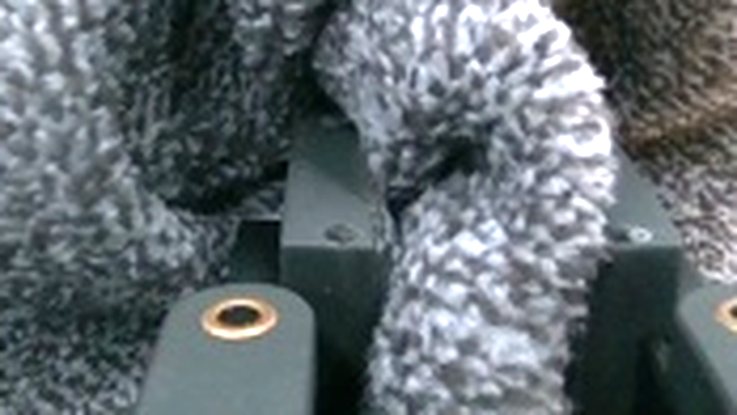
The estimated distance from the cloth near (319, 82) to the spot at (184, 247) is 2cm.
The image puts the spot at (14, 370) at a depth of 9cm.
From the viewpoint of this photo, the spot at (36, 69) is 9cm away.
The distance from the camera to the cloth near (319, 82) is 9cm.
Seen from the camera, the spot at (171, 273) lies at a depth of 9cm.
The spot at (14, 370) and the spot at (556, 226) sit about 6cm from each other.
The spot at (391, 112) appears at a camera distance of 8cm.
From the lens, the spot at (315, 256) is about 8cm away.
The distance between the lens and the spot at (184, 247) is 9cm.
